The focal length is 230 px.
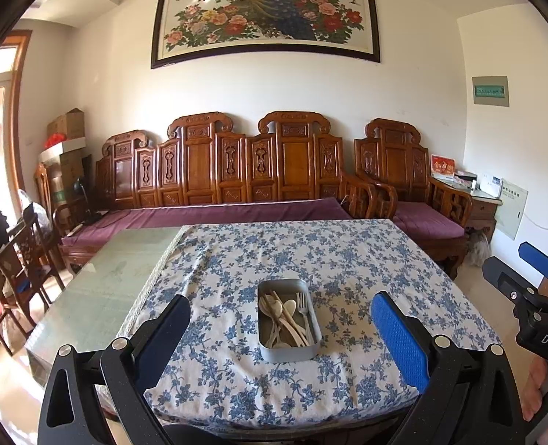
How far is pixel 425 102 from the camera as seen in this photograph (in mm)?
1423

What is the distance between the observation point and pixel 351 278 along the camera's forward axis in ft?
2.07

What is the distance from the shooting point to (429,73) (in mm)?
1310

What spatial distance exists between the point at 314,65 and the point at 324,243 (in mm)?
1379

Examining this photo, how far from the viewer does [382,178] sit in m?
1.59

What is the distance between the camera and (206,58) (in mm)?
1337

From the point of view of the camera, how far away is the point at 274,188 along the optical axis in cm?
160.9

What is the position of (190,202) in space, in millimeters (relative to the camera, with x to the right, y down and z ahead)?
(-630, -157, 1619)

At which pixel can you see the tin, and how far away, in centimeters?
(289,353), 37.2 centimeters

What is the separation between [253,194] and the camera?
161.7 cm

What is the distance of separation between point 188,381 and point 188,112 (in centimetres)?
170.9

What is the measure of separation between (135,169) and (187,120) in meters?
0.59

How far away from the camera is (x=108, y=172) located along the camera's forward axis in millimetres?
1560

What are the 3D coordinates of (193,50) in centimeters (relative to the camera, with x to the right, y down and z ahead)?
(-63.3, -132.8, 128.6)

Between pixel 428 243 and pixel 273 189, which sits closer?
pixel 428 243

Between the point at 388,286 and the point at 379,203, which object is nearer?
the point at 388,286

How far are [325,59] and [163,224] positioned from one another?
1.64 m

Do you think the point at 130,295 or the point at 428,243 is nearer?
the point at 130,295
